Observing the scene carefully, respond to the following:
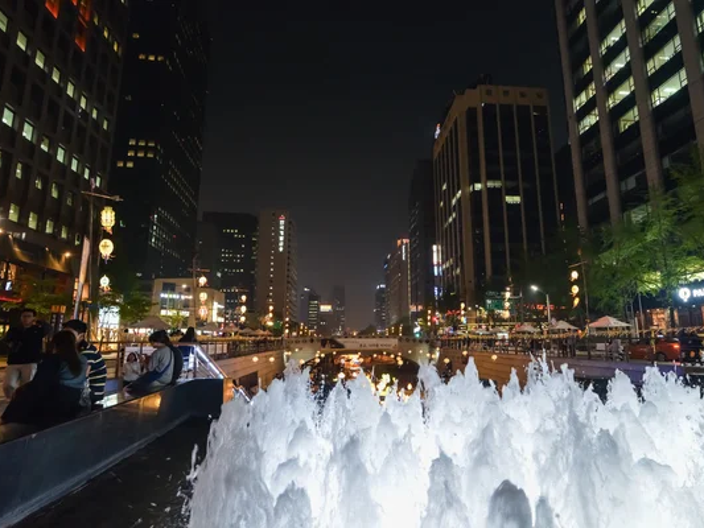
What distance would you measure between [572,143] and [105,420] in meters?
59.0

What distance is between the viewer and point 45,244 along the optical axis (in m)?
36.2

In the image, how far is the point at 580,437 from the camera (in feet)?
20.9

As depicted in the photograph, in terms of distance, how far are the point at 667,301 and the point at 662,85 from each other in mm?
21883

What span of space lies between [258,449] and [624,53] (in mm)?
55298

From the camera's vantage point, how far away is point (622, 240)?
109 feet

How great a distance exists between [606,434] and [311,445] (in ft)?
14.2

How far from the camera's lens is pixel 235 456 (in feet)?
20.4

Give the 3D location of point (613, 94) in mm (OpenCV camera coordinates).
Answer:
(27831, -18079, 47626)

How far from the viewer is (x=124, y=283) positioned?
51996 mm

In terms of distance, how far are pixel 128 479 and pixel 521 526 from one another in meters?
5.38

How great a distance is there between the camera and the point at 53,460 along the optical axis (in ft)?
17.6

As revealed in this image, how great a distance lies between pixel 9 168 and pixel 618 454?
1586 inches

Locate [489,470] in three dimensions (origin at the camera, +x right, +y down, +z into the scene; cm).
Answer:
(174, 262, 564)

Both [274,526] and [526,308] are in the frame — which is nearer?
[274,526]

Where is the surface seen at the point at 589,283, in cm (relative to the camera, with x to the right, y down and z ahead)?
(1975, 159, 3715)

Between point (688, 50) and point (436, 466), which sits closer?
point (436, 466)

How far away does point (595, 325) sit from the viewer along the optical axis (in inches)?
1180

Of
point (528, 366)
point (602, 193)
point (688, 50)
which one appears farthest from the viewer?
point (602, 193)

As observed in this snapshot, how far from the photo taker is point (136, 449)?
26.1ft

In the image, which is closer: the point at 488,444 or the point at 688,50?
the point at 488,444

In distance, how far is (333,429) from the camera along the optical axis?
9.87m

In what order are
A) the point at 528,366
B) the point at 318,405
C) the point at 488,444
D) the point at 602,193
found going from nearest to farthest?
the point at 488,444, the point at 318,405, the point at 528,366, the point at 602,193
